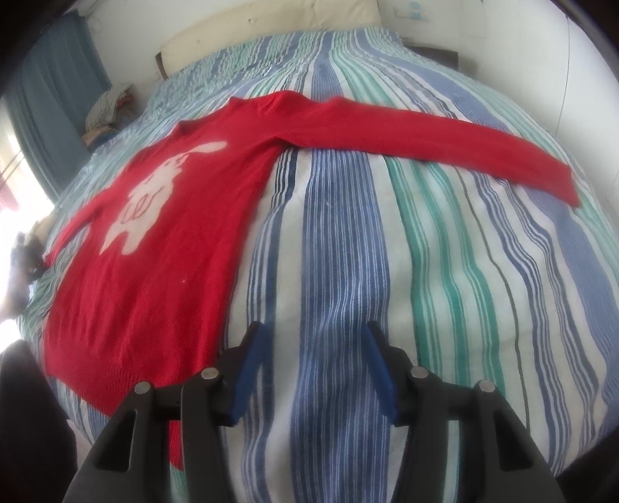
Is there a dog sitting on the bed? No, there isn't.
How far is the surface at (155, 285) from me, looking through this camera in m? About 0.157 metres from the camera.
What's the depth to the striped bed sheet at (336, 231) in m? Roughly 0.151 metres from the viewpoint.
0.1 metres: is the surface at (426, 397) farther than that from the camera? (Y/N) N
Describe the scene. A red long-sleeved garment with a pale animal-like design lies spread out on a bed with a striped cover. A cream headboard, white walls and a bluish curtain are in the background. Two black gripper fingers with blue tips reach in from the bottom.
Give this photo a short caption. Laundry time for a robot gripper
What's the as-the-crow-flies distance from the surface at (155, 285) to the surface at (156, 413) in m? 0.126 metres
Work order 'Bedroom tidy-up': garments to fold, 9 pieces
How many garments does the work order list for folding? 9 pieces
